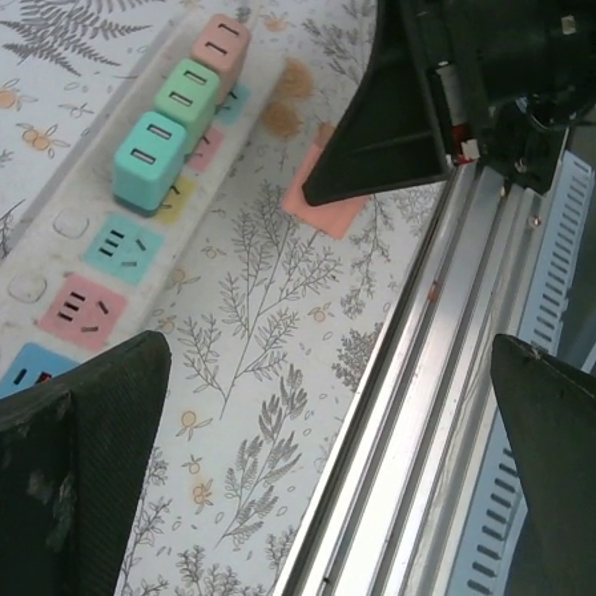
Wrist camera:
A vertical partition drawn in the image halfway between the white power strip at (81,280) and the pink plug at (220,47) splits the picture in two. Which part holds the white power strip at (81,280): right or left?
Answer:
Left.
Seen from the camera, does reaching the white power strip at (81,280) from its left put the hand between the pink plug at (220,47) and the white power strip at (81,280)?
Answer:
No.
